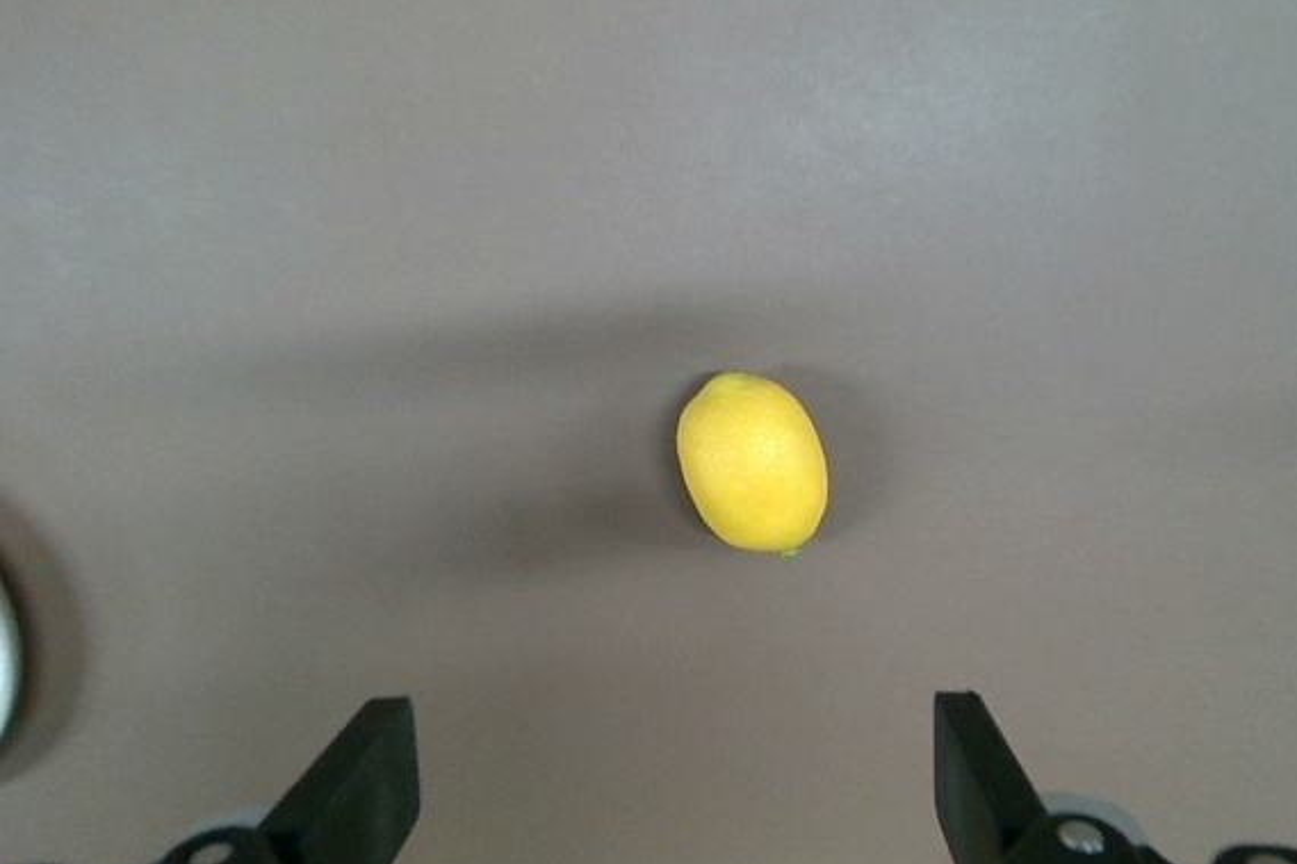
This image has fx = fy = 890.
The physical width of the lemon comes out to 2.7 inches.
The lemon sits 15.3 inches from the camera.
